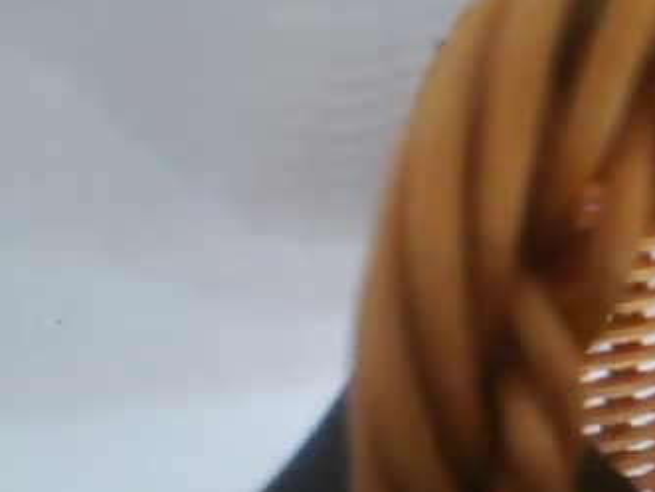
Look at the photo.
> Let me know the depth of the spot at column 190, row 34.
0.201m.
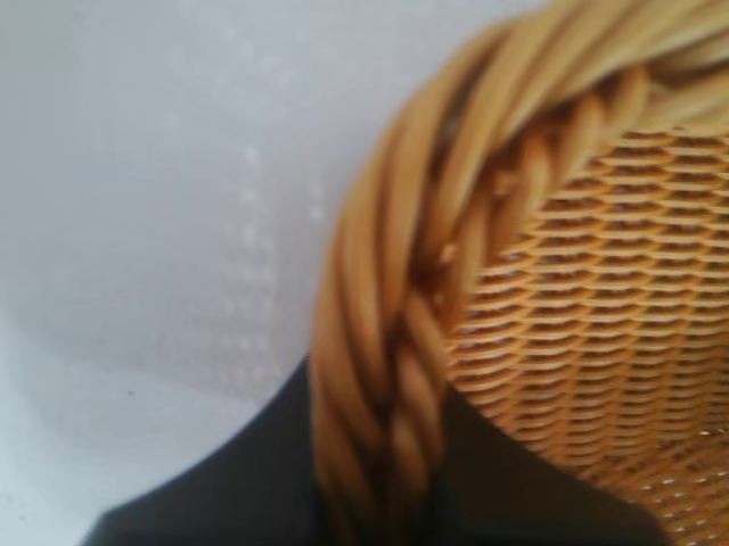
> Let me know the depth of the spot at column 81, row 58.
0.129m.
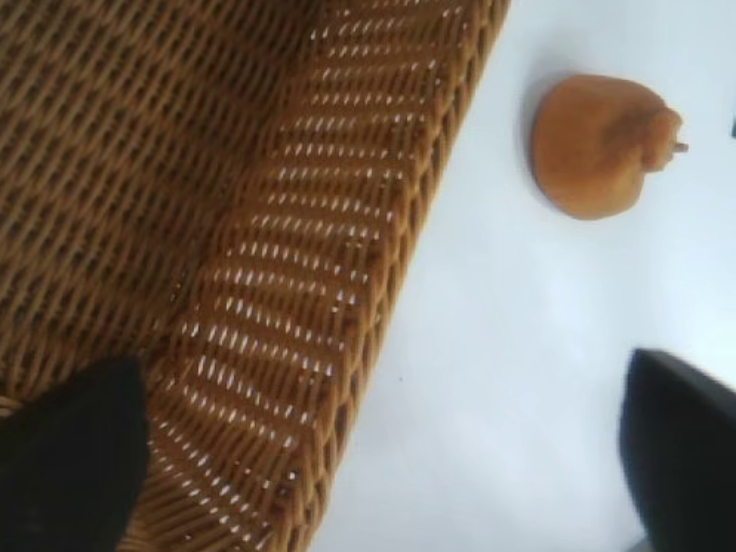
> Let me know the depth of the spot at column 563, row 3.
0.432m.
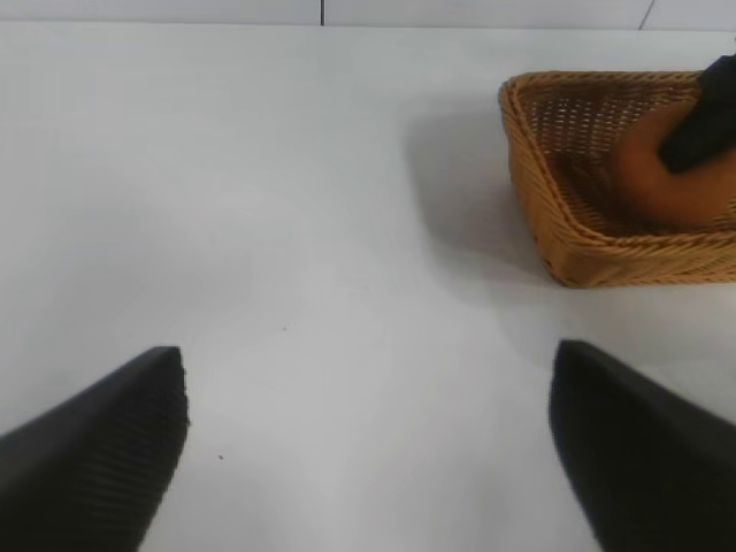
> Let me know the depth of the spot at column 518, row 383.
0.401m.
